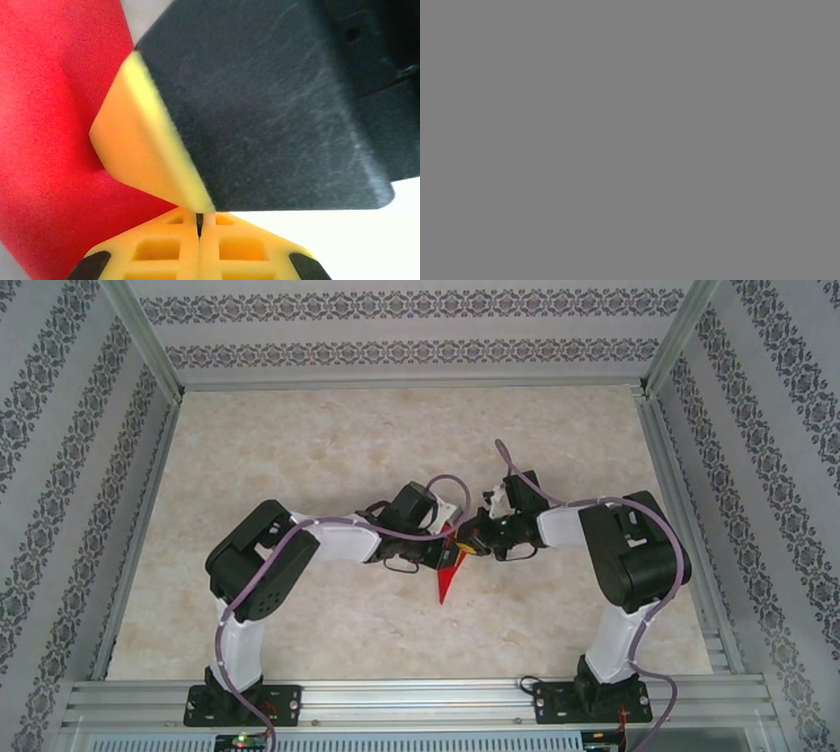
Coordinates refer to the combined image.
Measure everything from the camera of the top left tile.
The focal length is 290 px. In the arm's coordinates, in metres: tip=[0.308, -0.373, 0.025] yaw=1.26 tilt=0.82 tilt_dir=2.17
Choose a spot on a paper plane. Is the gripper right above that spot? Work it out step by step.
Paper plane: pixel (35, 151)
Spot straight below the gripper: (185, 217)
Offset right in the picture ≈ -0.049 m
Offset up in the picture ≈ 0.021 m
Picture right, in the arm's axes = (cos(yaw), sin(yaw)) = (cos(1.26), sin(1.26)) = (0.306, 0.952)
Picture up, in the arm's axes = (-sin(yaw), cos(yaw)) = (-0.952, 0.306)
Move = offset right * picture right + offset up * picture up = -0.049 * (0.306, 0.952) + 0.021 * (-0.952, 0.306) = (-0.035, -0.040) m
New position = tip + move = (0.308, -0.373) + (-0.035, -0.040) = (0.273, -0.413) m
Distance to move = sqrt((-0.035)^2 + (-0.040)^2) = 0.053 m
Lined up (within 0.02 m)? 0.053 >= 0.02, so no
